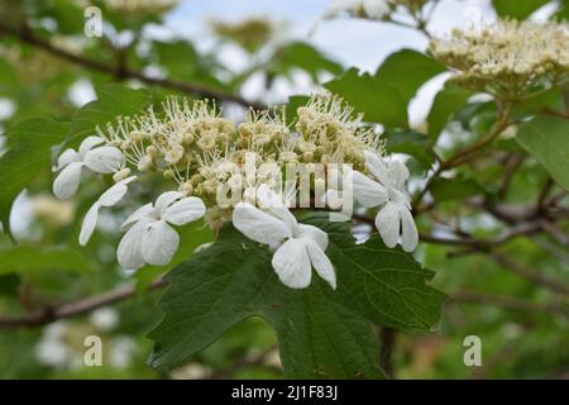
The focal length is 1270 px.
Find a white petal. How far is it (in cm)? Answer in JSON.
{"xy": [259, 224], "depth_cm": 25.8}
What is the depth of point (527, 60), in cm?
32.9
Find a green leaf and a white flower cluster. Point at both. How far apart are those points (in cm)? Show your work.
Green leaf: pixel (291, 311), depth ≈ 27.6 cm
White flower cluster: pixel (228, 165), depth ≈ 27.9 cm
Difference in the image plane ≈ 3.5 cm
Depth difference = 27.9 − 27.6 = 0.3 cm
Straight-line distance = √(difference in the image plane² + depth difference²) = √(3.5² + 0.3²) = 3.5 cm
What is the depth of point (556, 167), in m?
0.320
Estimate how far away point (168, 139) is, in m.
0.294
